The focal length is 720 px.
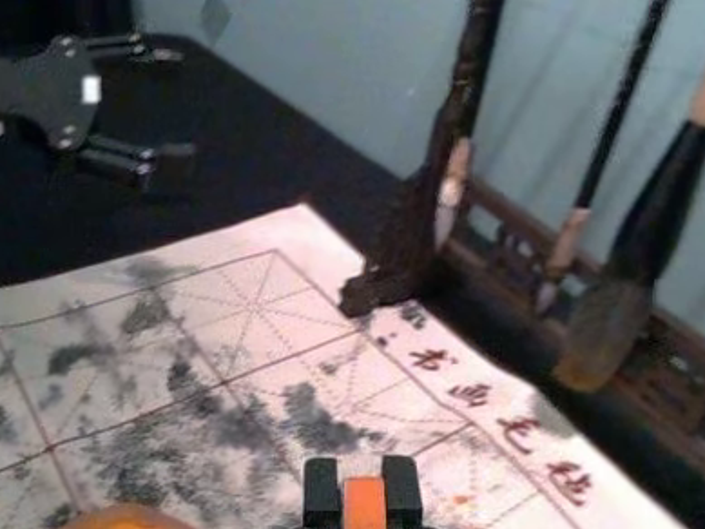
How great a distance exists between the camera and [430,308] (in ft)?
1.600

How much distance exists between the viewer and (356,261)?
0.519m

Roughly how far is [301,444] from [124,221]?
0.238 meters

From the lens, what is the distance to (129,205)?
0.539 metres

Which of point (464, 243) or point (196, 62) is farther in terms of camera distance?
point (196, 62)

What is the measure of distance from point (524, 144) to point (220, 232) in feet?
0.767

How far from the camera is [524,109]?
51.9cm

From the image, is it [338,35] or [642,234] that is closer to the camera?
[642,234]

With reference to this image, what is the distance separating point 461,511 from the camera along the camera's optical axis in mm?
350

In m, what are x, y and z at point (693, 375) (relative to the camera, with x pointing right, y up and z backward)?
(0.154, -0.051, -0.329)

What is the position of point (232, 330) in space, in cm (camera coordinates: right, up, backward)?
(-7.4, -4.1, -44.1)

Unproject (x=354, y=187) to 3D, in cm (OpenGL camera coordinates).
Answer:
(0.1, 6.6, -60.7)

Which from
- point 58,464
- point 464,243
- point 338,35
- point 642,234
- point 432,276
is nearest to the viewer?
point 642,234

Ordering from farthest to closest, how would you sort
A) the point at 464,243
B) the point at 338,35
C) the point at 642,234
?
the point at 338,35, the point at 464,243, the point at 642,234

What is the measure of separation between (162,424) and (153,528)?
0.074 m

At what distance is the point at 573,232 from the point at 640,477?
0.466 ft

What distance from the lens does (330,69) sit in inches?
26.77

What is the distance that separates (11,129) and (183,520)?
8.79 inches

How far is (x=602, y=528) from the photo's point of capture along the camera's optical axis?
357mm

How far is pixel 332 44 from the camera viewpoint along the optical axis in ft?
2.193

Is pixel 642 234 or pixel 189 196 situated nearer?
pixel 642 234

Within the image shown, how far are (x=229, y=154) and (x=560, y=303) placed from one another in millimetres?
341

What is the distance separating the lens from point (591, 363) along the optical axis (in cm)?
34.1
